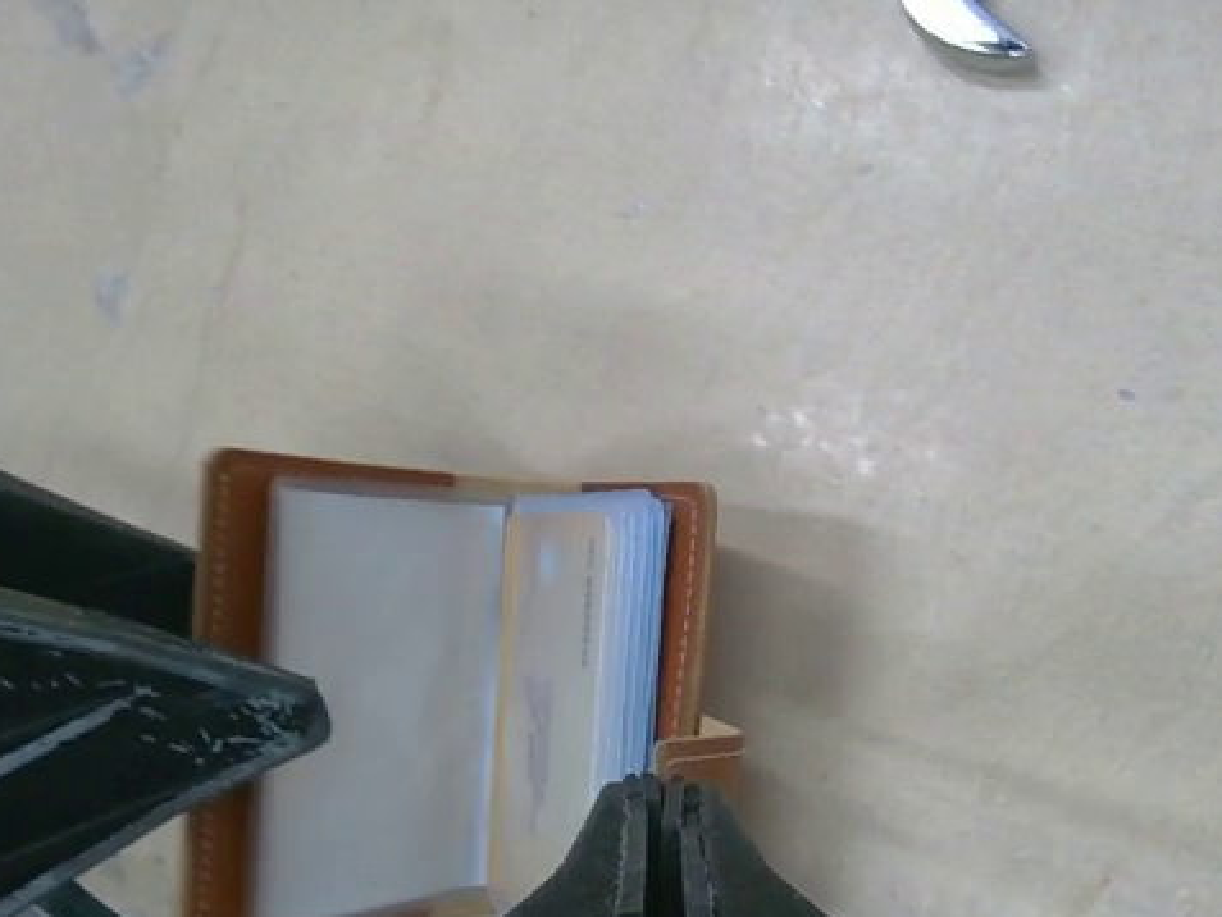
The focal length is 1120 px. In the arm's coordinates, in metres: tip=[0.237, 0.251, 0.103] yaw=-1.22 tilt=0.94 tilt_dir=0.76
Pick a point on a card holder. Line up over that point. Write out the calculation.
Card holder: pixel (698, 751)
Spot straight below the gripper: (887, 706)
Gap right in the picture: about -0.027 m
Gap up in the picture: about -0.007 m
Picture right, in the arm's axes = (cos(yaw), sin(yaw)) = (cos(-1.22), sin(-1.22)) = (0.344, -0.939)
Picture up, in the arm's axes = (-sin(yaw), cos(yaw)) = (0.939, 0.344)
Move = gap right * picture right + gap up * picture up = -0.027 * (0.344, -0.939) + (-0.007) * (0.939, 0.344) = (-0.016, 0.023) m
New position = tip + move = (0.237, 0.251) + (-0.016, 0.023) = (0.221, 0.274) m
Length of the move = sqrt((-0.016)^2 + 0.023^2) = 0.028 m
Lined up before the move (within 0.02 m)? 0.028 >= 0.02, so no
